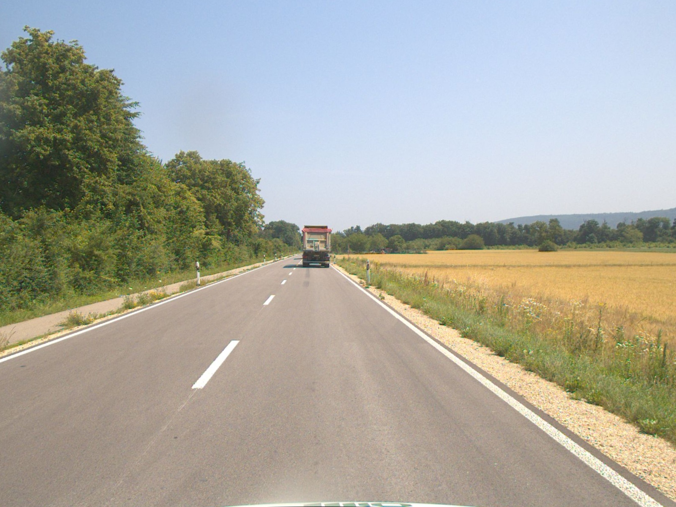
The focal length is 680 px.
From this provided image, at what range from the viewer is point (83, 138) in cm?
3252

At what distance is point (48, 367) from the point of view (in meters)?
9.48

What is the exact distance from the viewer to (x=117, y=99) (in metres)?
40.1

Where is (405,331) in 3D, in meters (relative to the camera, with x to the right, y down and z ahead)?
(1.32, 1.45, 13.38)

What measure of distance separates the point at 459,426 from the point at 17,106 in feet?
104

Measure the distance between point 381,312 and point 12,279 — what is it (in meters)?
11.6

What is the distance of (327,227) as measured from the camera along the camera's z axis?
7006 centimetres

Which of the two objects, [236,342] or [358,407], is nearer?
[358,407]

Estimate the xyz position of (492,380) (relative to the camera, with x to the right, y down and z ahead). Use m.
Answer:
(1.87, 1.47, 8.35)

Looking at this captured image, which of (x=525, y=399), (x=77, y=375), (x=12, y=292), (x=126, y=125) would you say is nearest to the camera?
(x=525, y=399)

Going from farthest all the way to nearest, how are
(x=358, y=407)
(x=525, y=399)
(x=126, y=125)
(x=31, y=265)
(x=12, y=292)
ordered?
1. (x=126, y=125)
2. (x=31, y=265)
3. (x=12, y=292)
4. (x=525, y=399)
5. (x=358, y=407)

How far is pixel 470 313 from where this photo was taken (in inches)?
622

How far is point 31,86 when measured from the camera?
32979mm

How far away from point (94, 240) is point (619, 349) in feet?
80.4

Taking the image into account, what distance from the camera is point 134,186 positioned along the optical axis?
4252cm

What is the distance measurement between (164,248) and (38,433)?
117ft

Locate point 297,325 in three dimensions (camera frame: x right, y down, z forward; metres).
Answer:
(-0.86, 1.44, 14.38)

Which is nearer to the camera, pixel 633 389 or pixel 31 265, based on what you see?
pixel 633 389

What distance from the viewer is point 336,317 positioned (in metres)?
15.9

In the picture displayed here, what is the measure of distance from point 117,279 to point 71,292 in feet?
8.95

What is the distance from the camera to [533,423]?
6.30m

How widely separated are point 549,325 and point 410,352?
4371 millimetres

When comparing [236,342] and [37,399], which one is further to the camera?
[236,342]
